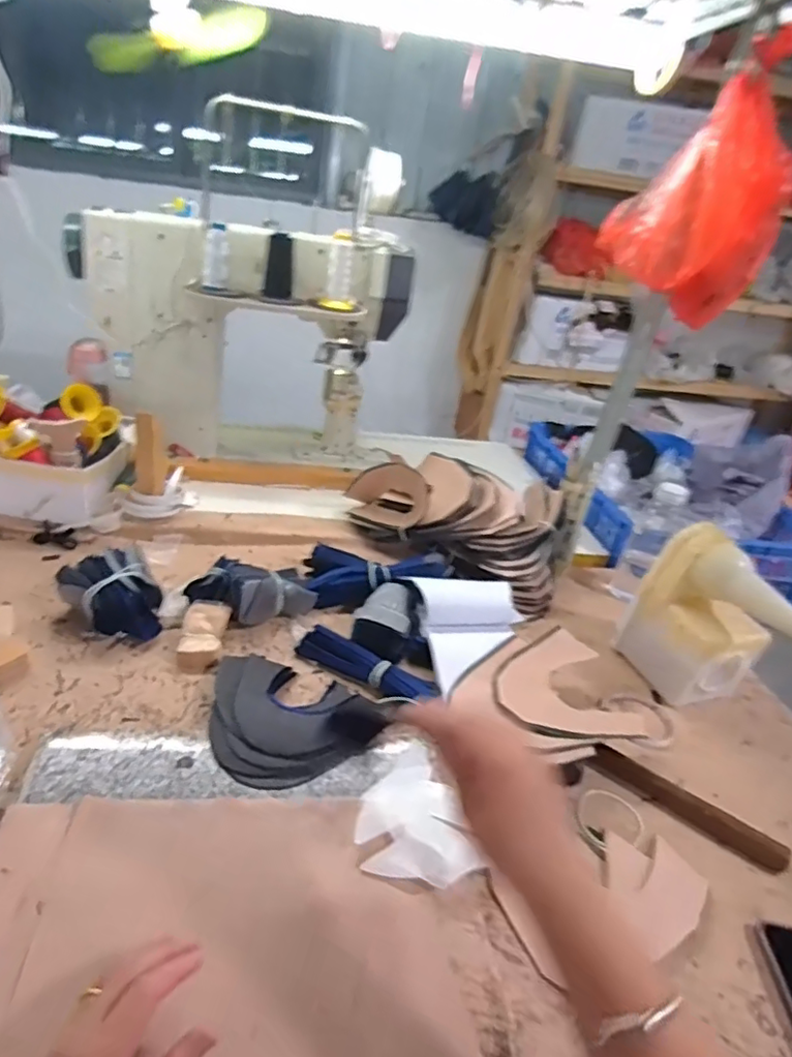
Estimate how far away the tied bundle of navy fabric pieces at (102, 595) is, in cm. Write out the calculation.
Edges: (59, 593), (163, 593)
True span ~ 13.2 cm
Apparent span = 163 - 59 = 104 px
Focal length ~ 600 px
Distance from the camera = focal length * true span / apparent span = 600 * 13.2 / 104 = 76.2 cm
